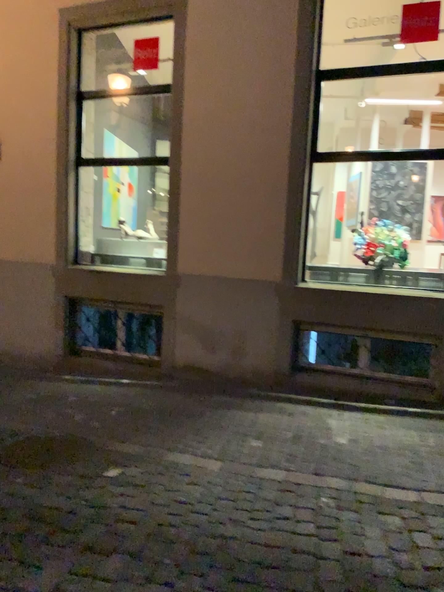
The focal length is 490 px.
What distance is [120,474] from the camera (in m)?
3.37

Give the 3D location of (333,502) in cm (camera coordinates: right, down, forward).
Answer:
(68, 129, 298)

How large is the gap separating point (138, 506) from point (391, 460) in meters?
1.84

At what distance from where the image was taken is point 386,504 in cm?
295

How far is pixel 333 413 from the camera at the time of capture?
4.53 m

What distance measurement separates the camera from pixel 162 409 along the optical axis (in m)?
4.84

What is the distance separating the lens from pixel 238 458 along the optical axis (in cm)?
363

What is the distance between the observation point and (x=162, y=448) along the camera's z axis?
383 cm

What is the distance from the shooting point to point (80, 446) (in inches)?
155

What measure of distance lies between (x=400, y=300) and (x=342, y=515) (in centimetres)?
261

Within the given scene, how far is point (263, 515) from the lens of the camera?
110 inches

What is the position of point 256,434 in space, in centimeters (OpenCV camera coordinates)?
(30, 121, 408)

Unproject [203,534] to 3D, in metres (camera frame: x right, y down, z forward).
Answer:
(-0.09, 1.29, 2.60)

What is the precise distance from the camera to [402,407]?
185 inches

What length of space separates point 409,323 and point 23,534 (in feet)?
12.6
